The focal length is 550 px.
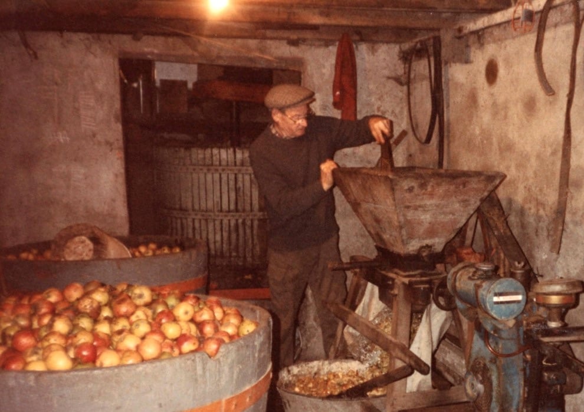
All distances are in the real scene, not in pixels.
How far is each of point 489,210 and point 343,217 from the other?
9.12 ft

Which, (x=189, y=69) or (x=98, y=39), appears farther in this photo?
(x=189, y=69)

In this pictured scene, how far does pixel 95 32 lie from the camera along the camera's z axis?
19.3 ft

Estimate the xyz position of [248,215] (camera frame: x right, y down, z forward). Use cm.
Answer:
(-53, 12, 672)

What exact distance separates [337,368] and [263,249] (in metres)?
2.54

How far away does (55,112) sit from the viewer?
5922 millimetres

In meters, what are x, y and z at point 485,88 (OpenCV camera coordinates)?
(1.67, -1.01, 4.74)

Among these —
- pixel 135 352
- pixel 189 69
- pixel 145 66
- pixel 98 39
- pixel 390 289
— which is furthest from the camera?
pixel 189 69

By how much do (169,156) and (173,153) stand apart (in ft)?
0.30

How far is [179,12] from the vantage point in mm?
4730

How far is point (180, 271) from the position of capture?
14.3 ft

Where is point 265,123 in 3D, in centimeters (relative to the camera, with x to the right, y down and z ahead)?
(-44, -139, 925)

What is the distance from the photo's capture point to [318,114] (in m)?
6.34

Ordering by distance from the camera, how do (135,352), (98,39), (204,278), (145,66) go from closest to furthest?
(135,352), (204,278), (98,39), (145,66)

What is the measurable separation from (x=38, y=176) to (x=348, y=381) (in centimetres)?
396

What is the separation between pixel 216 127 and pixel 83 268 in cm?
575

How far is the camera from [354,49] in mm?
6297

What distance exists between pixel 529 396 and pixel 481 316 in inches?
17.7

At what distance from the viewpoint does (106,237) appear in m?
4.66

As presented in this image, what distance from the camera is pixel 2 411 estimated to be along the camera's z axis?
7.75 feet

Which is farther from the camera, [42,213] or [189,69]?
[189,69]

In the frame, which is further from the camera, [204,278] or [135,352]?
[204,278]

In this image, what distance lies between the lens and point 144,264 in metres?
4.18
